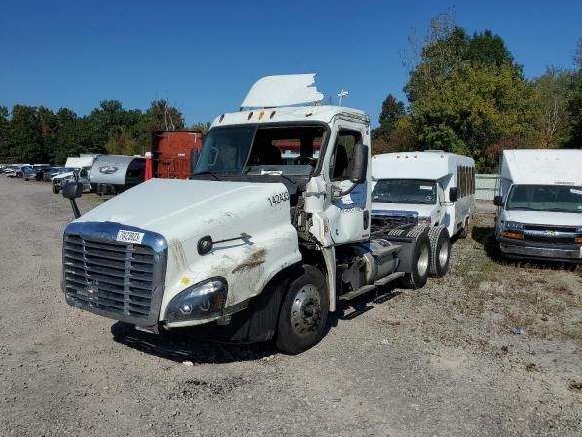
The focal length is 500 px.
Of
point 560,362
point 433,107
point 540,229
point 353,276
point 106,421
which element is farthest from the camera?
point 433,107

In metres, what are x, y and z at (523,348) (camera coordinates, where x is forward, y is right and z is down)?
(6.05, 2.79, 1.56)

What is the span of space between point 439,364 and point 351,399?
1.38 meters

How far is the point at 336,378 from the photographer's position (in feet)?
16.6

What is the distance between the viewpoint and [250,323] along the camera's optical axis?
16.1 feet

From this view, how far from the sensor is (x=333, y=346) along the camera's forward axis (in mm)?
5934

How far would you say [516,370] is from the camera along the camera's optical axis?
5.35 metres

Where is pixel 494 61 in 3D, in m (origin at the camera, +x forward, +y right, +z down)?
(45.29, 18.23, -14.03)

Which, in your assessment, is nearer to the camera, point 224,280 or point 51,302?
point 224,280

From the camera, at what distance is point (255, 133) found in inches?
238

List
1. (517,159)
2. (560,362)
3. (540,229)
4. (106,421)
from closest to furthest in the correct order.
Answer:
(106,421) → (560,362) → (540,229) → (517,159)

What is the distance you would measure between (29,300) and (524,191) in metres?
10.8

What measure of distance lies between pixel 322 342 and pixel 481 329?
229cm

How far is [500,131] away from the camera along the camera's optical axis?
1241 inches

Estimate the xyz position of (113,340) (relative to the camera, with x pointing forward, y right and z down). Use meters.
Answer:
(5.95, -2.11, 1.45)

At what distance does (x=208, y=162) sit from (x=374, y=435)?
3.63m

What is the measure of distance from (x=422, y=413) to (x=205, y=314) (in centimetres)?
207

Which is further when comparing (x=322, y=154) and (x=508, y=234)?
(x=508, y=234)

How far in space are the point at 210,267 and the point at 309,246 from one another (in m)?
1.55

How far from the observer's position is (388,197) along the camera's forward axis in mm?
11760

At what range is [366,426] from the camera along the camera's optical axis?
4120mm

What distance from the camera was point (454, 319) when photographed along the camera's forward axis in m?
7.17

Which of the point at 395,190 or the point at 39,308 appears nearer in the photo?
the point at 39,308
